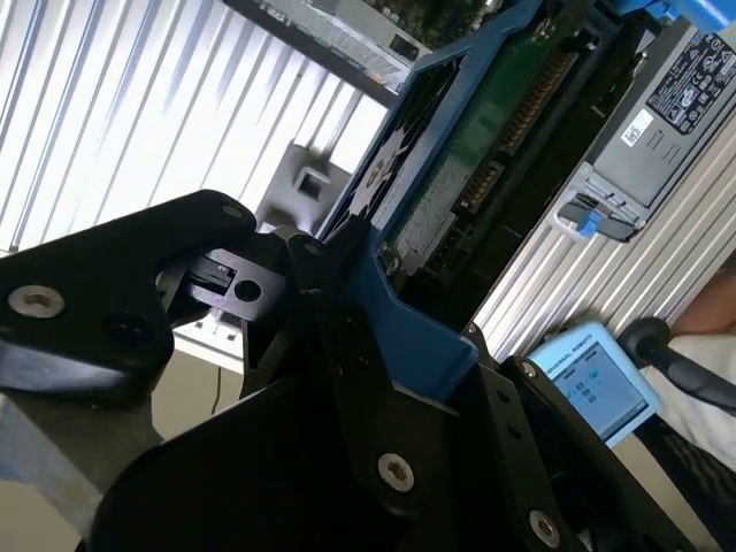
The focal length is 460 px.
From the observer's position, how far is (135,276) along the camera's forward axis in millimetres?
79

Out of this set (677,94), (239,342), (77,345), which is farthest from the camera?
(239,342)

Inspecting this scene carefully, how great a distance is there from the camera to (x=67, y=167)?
45.8 cm

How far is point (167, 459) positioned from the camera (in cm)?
6.1

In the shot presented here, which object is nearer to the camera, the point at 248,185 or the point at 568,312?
the point at 248,185

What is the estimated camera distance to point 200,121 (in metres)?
0.46

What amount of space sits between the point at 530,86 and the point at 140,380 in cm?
10.7

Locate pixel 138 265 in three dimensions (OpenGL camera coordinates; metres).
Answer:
(-0.041, 0.002, -0.082)

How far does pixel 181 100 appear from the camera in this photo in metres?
0.45

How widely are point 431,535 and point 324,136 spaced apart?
1.470 feet

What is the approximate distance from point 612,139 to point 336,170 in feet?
0.85

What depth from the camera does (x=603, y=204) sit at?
1.192 feet

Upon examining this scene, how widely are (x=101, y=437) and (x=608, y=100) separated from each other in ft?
0.41

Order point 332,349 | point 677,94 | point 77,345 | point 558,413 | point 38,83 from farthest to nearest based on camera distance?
point 38,83 → point 677,94 → point 558,413 → point 332,349 → point 77,345

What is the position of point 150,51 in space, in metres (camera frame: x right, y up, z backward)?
(-0.205, 0.212, -0.429)

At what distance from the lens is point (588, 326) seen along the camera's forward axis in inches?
22.71

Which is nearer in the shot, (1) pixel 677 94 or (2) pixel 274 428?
(2) pixel 274 428

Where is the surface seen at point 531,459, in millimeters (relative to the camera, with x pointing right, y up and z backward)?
(31, -35, -85)

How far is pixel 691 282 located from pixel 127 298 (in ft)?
2.34

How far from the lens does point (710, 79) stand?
0.34 m

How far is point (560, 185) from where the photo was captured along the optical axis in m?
0.11

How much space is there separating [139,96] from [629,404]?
2.356 ft
